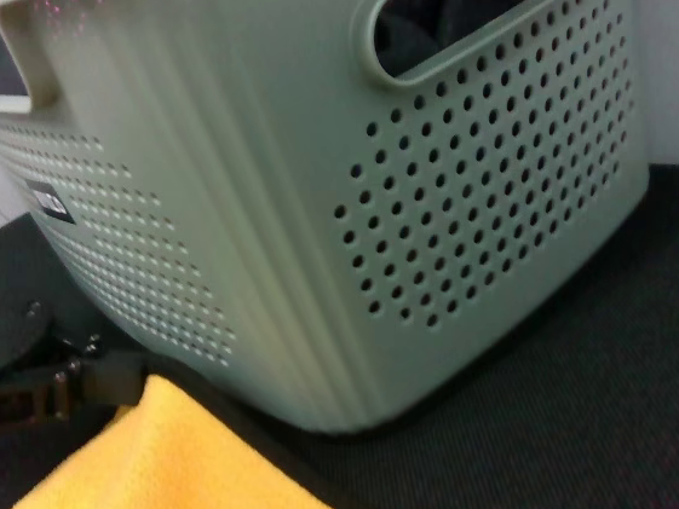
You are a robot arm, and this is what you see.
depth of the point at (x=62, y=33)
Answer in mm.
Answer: The camera sees the point at (x=62, y=33) at a depth of 223 mm.
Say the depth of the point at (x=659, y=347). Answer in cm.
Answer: The point at (x=659, y=347) is at a depth of 27.6 cm.
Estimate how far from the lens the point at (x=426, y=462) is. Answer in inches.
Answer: Looking through the camera, the point at (x=426, y=462) is about 10.5 in away.
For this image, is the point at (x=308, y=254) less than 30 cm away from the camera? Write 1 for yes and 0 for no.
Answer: 1
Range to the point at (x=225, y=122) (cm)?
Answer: From the viewpoint of this photo, the point at (x=225, y=122) is 21.5 cm away.
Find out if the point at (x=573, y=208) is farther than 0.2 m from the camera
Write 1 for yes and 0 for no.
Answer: 1
